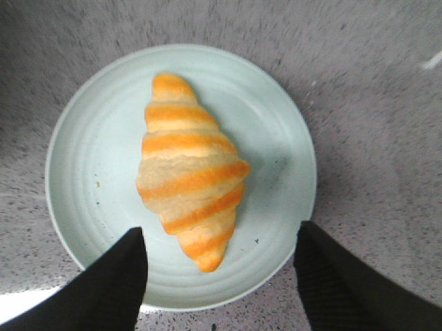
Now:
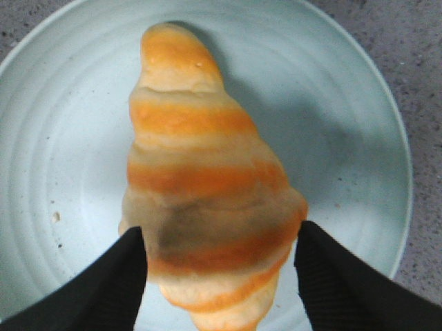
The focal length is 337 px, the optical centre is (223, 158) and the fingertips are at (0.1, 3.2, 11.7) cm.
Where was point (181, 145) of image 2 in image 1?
[171, 125]
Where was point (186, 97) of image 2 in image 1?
[174, 103]
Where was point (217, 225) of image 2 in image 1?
[191, 163]
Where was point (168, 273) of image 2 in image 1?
[163, 196]
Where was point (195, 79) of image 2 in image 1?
[180, 95]
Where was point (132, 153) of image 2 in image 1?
[144, 136]
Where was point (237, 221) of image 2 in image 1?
[203, 161]
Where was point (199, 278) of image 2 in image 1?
[182, 198]
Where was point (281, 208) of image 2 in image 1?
[228, 159]
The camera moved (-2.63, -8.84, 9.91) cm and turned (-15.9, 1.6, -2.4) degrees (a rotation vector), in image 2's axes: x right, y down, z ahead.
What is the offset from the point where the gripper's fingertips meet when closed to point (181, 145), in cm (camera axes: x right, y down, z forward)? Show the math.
In image 1: (171, 125)
Lens distortion: small
With the camera's turn undone = (171, 125) rotated by (15.9, -1.6, 2.4) degrees = (161, 22)
Disparity in y = 22 − 145 = -123 px
Pixels from centre = 22 − 158 = -136 px
Depth = (focal length × move down − pixels from centre × move ahead) ÷ disparity = (337 × (-8.84) − (-136) × 9.91) ÷ (-123) = (-2979.08 − (-1347.76)) ÷ (-123) = -1631.32 ÷ (-123) = 13.3 cm
Right of the camera = (x − centre x) × depth ÷ focal length = (181 − 223) × 13.3 ÷ 337 = -1.7 cm
Down from the camera = (y − centre y) × depth ÷ focal length = (145 − 158) × 13.3 ÷ 337 = -0.5 cm
Offset = (right, down, depth) − fingertips = (-1.7, -0.5, 13.3) − (0.1, 3.2, 11.7) = (-1.8, -3.7, 1.6) cm
Between the fingers? no
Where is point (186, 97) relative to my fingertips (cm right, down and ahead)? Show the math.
In image 1: (174, 103)
Lens distortion: small
With the camera's turn undone = (174, 103) rotated by (15.9, -1.6, 2.4) degrees = (164, -3)
Disparity in y = -3 − 97 = -100 px
Pixels from centre = -3 − 158 = -161 px
Depth = (focal length × move down − pixels from centre × move ahead) ÷ disparity = (337 × (-8.84) − (-161) × 9.91) ÷ (-100) = (-2979.08 − (-1595.51)) ÷ (-100) = -1383.57 ÷ (-100) = 13.8 cm
Right of the camera = (x − centre x) × depth ÷ focal length = (186 − 223) × 13.8 ÷ 337 = -1.5 cm
Down from the camera = (y − centre y) × depth ÷ focal length = (97 − 158) × 13.8 ÷ 337 = -2.5 cm
Offset = (right, down, depth) − fingertips = (-1.5, -2.5, 13.8) − (0.1, 3.2, 11.7) = (-1.6, -5.7, 2.1) cm
Between the fingers? no
